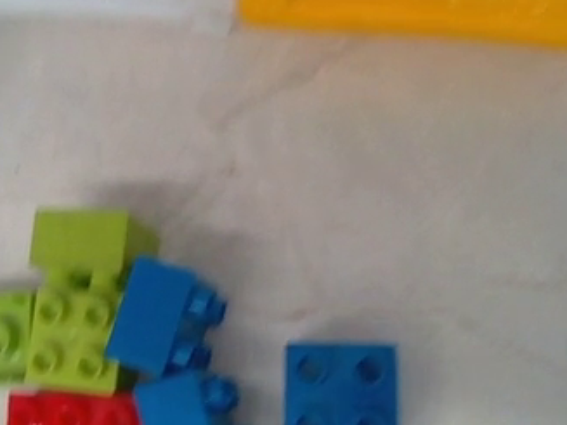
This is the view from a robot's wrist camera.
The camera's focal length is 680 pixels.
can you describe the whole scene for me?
a bunch of toy building bricks in lime green, blue and red sits at the lower left of a pale surface, with a separate blue one near the bottom middle. along the top edge there's a yellow-orange strip and something whitish next to it. the picture is a bit blurry.
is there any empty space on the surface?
yes, plenty of it
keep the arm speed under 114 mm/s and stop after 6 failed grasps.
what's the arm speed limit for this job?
the arm should stay under 114 mm/s.
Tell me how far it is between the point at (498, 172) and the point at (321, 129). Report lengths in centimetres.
5.6
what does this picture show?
it's a blurry close view of some colorful studded toy bricks on a light surface.
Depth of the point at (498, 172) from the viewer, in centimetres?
22.2
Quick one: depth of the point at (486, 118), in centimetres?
22.7
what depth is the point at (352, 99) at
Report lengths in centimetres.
23.5
